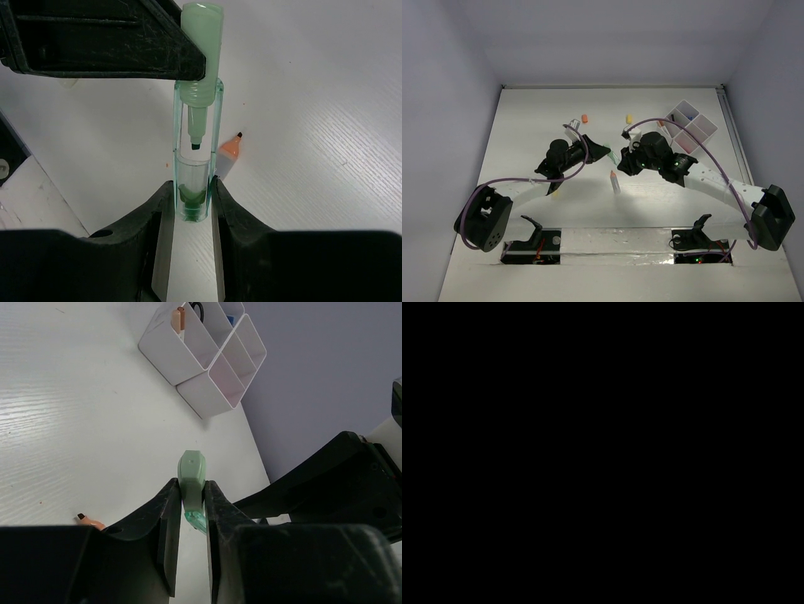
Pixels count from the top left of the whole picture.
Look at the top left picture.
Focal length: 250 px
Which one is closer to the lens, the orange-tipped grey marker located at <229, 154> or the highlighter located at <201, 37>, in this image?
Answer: The highlighter
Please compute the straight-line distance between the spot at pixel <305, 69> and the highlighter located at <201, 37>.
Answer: 18.8 cm
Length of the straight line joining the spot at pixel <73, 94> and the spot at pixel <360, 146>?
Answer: 35.8 cm
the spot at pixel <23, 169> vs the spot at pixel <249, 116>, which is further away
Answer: The spot at pixel <23, 169>
